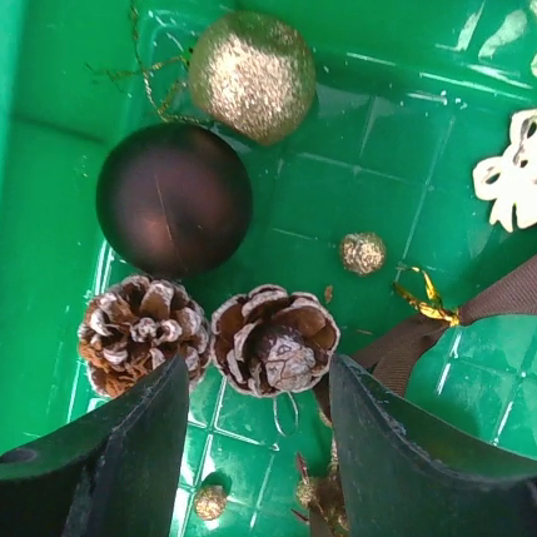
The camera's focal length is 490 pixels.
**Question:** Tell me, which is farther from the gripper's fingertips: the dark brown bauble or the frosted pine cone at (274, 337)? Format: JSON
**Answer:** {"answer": "dark brown bauble"}

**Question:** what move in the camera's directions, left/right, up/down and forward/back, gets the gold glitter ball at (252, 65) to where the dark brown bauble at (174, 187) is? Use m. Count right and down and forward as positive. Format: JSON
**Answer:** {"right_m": -0.021, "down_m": 0.032, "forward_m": 0.003}

